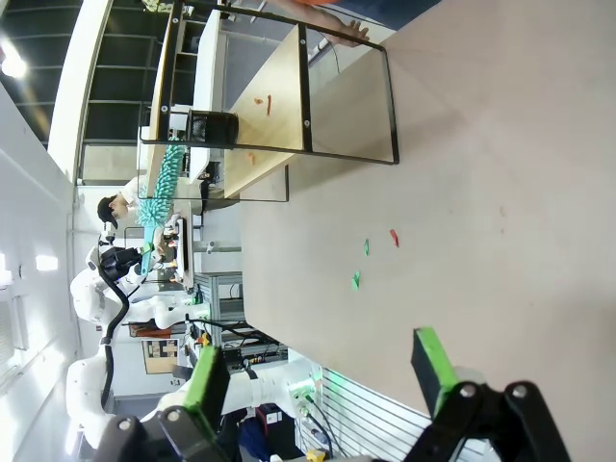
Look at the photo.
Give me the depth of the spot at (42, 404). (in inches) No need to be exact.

105 inches

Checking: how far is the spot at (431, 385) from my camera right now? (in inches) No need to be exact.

4 inches

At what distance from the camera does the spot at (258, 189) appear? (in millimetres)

1045 millimetres

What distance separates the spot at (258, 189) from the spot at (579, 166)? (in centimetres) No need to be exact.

89 centimetres

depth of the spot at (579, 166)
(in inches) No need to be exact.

10 inches

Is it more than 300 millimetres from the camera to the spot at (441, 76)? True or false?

True

